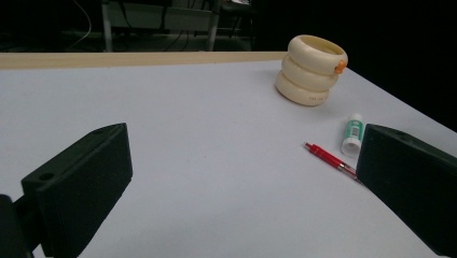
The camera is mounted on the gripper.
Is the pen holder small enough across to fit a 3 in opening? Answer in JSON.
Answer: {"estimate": false}
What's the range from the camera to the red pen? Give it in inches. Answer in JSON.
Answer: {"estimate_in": 12.8}
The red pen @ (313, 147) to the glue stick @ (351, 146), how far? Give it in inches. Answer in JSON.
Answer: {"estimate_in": 2.3}
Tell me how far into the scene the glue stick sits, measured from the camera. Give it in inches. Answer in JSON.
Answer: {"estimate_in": 13.0}
